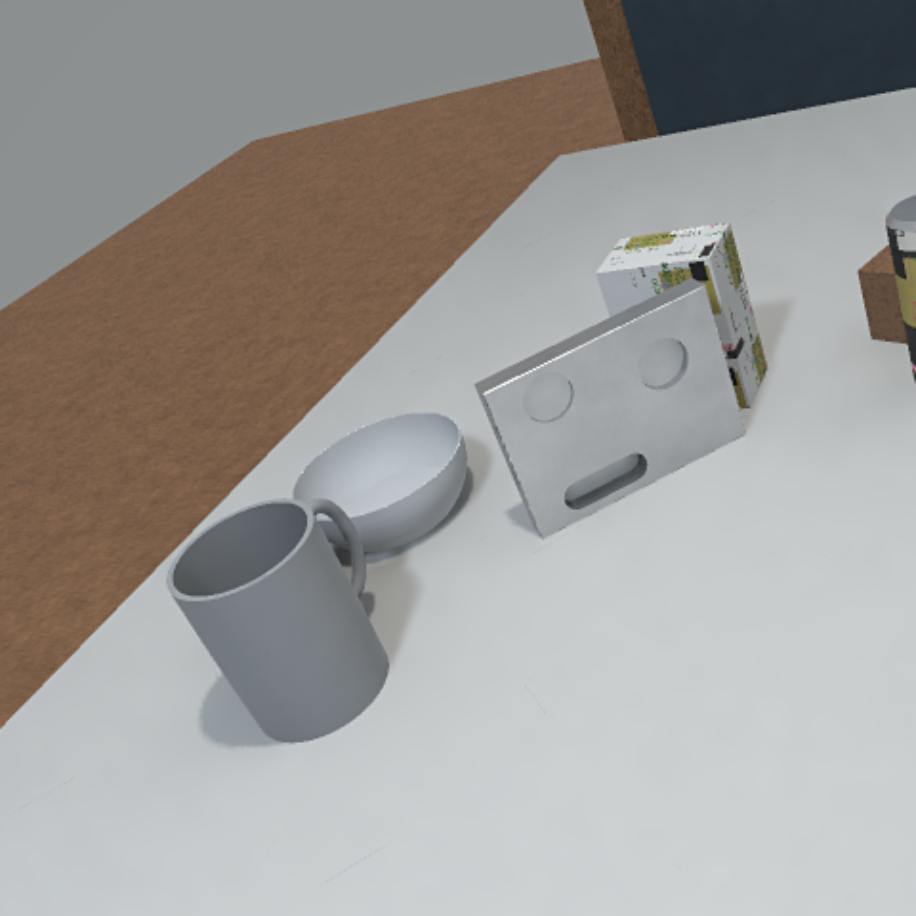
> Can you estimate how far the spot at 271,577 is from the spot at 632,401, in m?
0.283
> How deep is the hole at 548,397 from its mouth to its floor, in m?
0.004
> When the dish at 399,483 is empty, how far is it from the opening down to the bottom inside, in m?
0.043
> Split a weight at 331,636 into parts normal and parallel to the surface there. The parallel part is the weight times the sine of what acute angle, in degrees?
89
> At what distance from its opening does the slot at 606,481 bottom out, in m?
0.015
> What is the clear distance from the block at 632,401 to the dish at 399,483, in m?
0.065
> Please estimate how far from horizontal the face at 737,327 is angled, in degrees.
89
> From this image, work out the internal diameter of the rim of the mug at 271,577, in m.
0.089
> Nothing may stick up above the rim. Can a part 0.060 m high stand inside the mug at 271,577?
yes
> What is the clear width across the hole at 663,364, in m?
0.039
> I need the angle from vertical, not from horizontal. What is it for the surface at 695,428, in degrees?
0
